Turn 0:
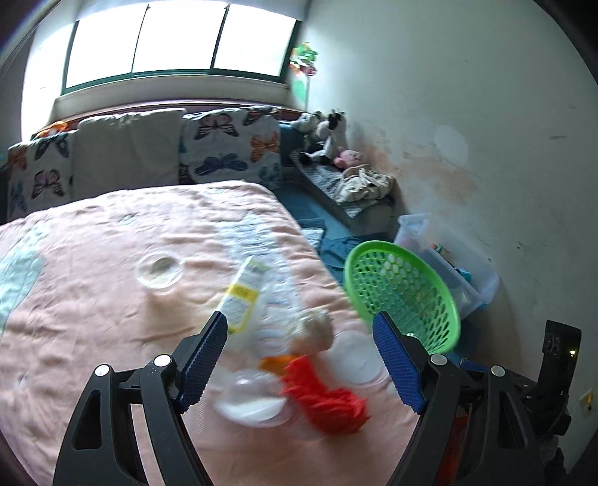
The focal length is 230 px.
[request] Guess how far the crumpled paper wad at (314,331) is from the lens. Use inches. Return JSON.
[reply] {"value_in": 8.9}
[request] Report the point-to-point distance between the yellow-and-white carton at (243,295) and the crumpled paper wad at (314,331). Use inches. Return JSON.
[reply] {"value_in": 3.3}
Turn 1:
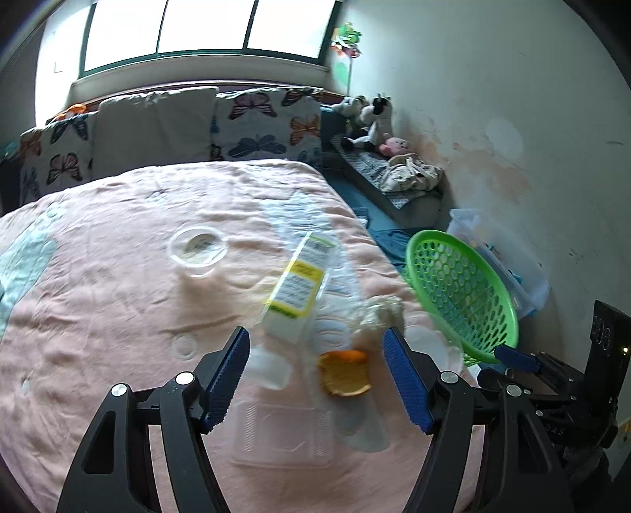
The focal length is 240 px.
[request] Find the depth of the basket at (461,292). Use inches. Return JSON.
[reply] {"value_in": 18.5}
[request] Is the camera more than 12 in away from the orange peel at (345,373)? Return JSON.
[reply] {"value": false}
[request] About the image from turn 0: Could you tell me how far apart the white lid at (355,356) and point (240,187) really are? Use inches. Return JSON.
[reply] {"value_in": 17.9}
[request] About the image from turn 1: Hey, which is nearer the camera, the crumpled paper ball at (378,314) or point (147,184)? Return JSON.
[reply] {"value": "crumpled paper ball at (378,314)"}
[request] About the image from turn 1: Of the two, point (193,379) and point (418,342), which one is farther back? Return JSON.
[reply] {"value": "point (418,342)"}
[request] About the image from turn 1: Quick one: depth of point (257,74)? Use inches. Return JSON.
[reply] {"value_in": 52.9}
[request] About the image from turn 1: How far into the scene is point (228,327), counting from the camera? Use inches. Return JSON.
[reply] {"value_in": 8.7}
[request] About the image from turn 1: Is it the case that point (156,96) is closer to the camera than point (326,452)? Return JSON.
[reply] {"value": false}
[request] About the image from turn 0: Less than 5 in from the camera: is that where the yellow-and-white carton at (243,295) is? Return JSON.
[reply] {"value": false}
